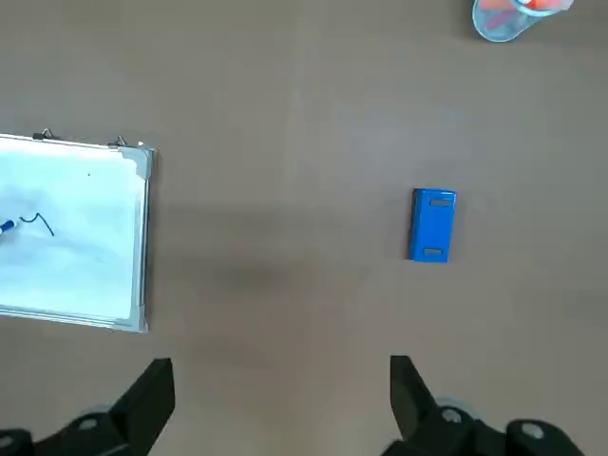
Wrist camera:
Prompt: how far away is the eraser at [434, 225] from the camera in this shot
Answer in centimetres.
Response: The depth is 53.8 cm.

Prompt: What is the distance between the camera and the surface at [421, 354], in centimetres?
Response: Maybe 59.9 cm.

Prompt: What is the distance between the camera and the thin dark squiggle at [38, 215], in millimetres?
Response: 581 mm from the camera.

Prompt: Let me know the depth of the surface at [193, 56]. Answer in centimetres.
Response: The surface at [193, 56] sits about 55.0 cm away.

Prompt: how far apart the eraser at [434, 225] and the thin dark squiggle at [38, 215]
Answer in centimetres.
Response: Approximately 61.6 cm.

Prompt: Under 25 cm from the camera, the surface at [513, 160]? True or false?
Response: False

